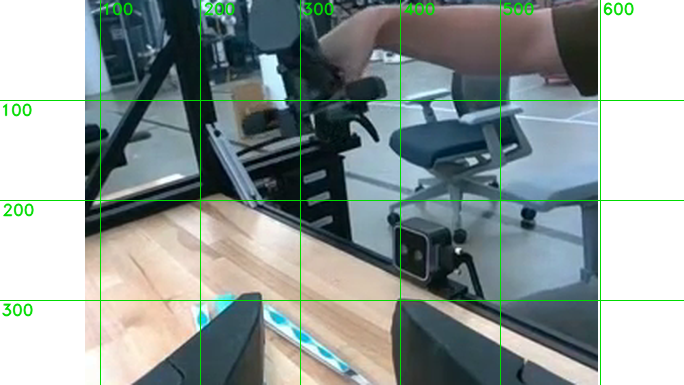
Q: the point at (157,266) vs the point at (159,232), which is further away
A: the point at (159,232)
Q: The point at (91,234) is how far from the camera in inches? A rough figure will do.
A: 27 inches
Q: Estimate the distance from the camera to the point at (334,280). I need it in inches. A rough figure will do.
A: 19 inches
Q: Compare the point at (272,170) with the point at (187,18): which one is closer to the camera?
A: the point at (187,18)
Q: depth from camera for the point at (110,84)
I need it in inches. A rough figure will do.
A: 171 inches
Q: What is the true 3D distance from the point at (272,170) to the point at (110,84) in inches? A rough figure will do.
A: 160 inches
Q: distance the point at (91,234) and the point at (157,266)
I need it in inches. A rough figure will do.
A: 7 inches
